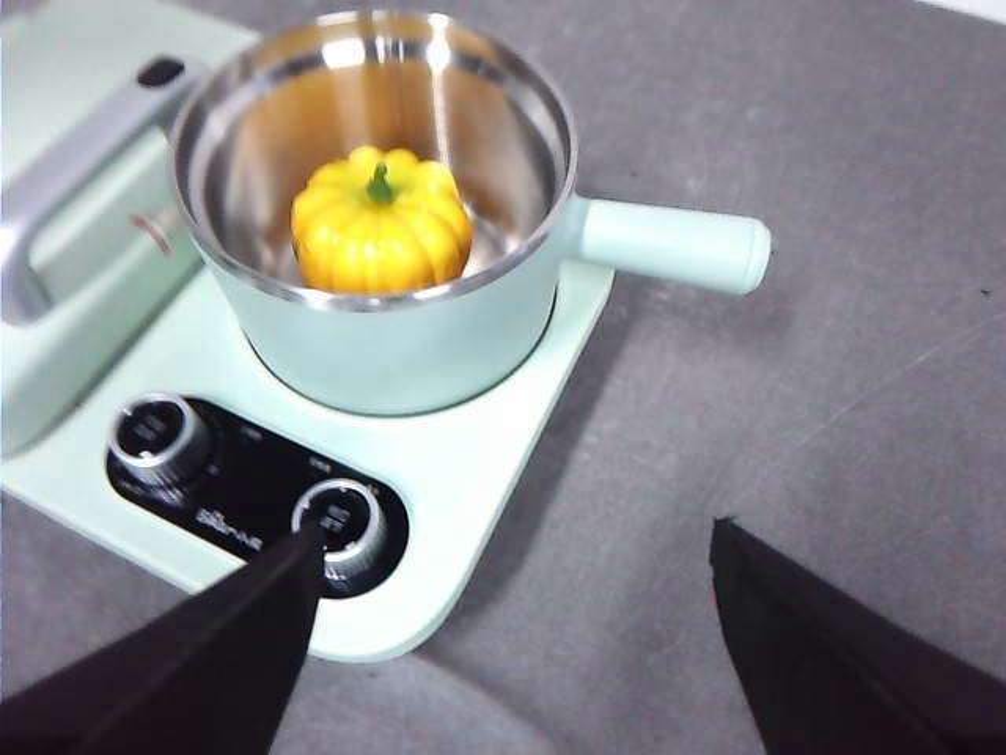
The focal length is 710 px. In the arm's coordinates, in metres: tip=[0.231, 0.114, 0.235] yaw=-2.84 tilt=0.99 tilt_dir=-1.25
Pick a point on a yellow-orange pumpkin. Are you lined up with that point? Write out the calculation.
Yellow-orange pumpkin: pixel (381, 220)
Where the gripper would land if lowered vertically: (526, 740)
Error right in the picture: about -0.060 m
Error up in the picture: about 0.181 m
Picture right, in the arm's axes = (cos(yaw), sin(yaw)) = (cos(-2.84), sin(-2.84)) = (-0.955, -0.297)
Picture up, in the arm's axes = (-sin(yaw), cos(yaw)) = (0.297, -0.955)
Move = error right * picture right + error up * picture up = -0.060 * (-0.955, -0.297) + 0.181 * (0.297, -0.955) = (0.111, -0.155) m
Target = tip + move = (0.231, 0.114) + (0.111, -0.155) = (0.342, -0.041) m
Length of the move = sqrt(0.111^2 + (-0.155)^2) = 0.191 m
Lined up (within 0.02 m)? 0.191 >= 0.02, so no
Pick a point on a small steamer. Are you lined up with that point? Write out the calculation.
Small steamer: pixel (401, 337)
Where the gripper would land if lowered vertically: (526, 740)
Error right in the picture: about -0.044 m
Error up in the picture: about 0.114 m
Picture right, in the arm's axes = (cos(yaw), sin(yaw)) = (cos(-2.84), sin(-2.84)) = (-0.955, -0.297)
Picture up, in the arm's axes = (-sin(yaw), cos(yaw)) = (0.297, -0.955)
Move = error right * picture right + error up * picture up = -0.044 * (-0.955, -0.297) + 0.114 * (0.297, -0.955) = (0.076, -0.096) m
Target = tip + move = (0.231, 0.114) + (0.076, -0.096) = (0.307, 0.018) m
Length of the move = sqrt(0.076^2 + (-0.096)^2) = 0.122 m
Lined up (within 0.02 m)? 0.122 >= 0.02, so no
